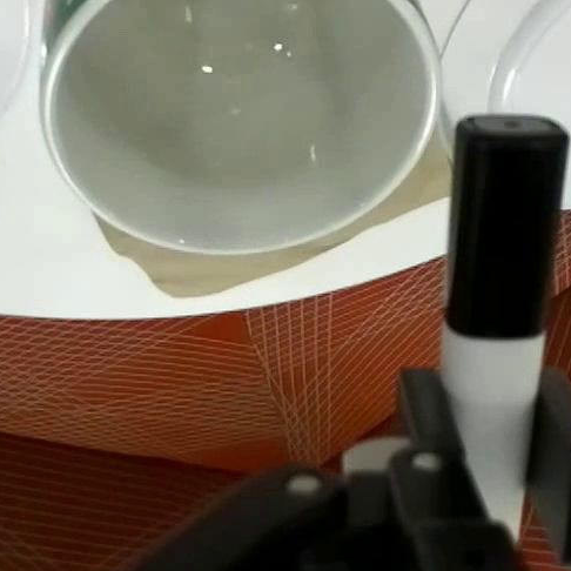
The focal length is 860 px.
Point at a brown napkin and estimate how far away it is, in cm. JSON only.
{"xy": [188, 273], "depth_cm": 45.9}
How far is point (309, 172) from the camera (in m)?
0.320
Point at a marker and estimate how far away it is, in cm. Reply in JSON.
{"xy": [511, 147], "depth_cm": 14.0}
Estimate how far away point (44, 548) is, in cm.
109.8
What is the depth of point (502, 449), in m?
0.158
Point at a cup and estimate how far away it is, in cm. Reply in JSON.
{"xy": [246, 67], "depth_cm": 33.1}
